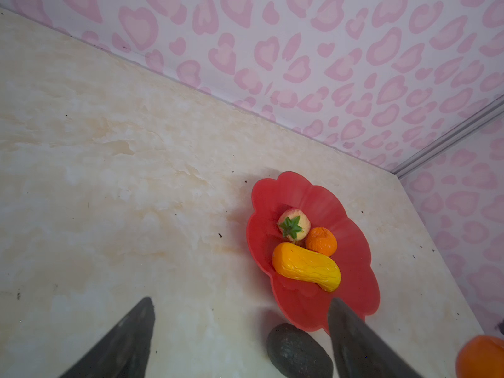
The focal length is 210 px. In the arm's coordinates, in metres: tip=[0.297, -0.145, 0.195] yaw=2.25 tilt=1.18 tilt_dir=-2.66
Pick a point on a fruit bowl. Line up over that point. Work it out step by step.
Fruit bowl: pixel (302, 300)
Spot straight below the gripper: (159, 345)
Error right in the image ≈ 0.192 m
Error up in the image ≈ 0.055 m
Image right, in the arm's axes = (cos(yaw), sin(yaw)) = (cos(2.25), sin(2.25)) = (-0.628, 0.778)
Image up, in the arm's axes = (-sin(yaw), cos(yaw)) = (-0.778, -0.628)
Move = error right × image right + error up × image up = 0.192 × (-0.628, 0.778) + 0.055 × (-0.778, -0.628) = (-0.163, 0.115) m
New position = tip + move = (0.297, -0.145) + (-0.163, 0.115) = (0.134, -0.030) m
Distance to move = √((-0.163)² + 0.115²) = 0.199 m
Lined up already (within 0.02 m)? 0.199 ≥ 0.02, so no
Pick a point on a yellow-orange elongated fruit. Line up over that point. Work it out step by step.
Yellow-orange elongated fruit: pixel (300, 264)
Spot straight below the gripper: (159, 345)
Error right in the image ≈ 0.170 m
Error up in the image ≈ 0.091 m
Image right, in the arm's axes = (cos(yaw), sin(yaw)) = (cos(2.25), sin(2.25)) = (-0.628, 0.778)
Image up, in the arm's axes = (-sin(yaw), cos(yaw)) = (-0.778, -0.628)
Move = error right × image right + error up × image up = 0.170 × (-0.628, 0.778) + 0.091 × (-0.778, -0.628) = (-0.178, 0.075) m
New position = tip + move = (0.297, -0.145) + (-0.178, 0.075) = (0.119, -0.070) m
Distance to move = √((-0.178)² + 0.075²) = 0.193 m
Lined up already (within 0.02 m)? 0.193 ≥ 0.02, so no
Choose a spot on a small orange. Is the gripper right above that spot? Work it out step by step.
Small orange: pixel (321, 242)
Spot straight below the gripper: (159, 345)
Error right in the image ≈ 0.225 m
Error up in the image ≈ 0.136 m
Image right, in the arm's axes = (cos(yaw), sin(yaw)) = (cos(2.25), sin(2.25)) = (-0.628, 0.778)
Image up, in the arm's axes = (-sin(yaw), cos(yaw)) = (-0.778, -0.628)
Move = error right × image right + error up × image up = 0.225 × (-0.628, 0.778) + 0.136 × (-0.778, -0.628) = (-0.247, 0.090) m
New position = tip + move = (0.297, -0.145) + (-0.247, 0.090) = (0.050, -0.055) m
Distance to move = √((-0.247)² + 0.090²) = 0.263 m
Lined up (within 0.02 m)? 0.263 ≥ 0.02, so no
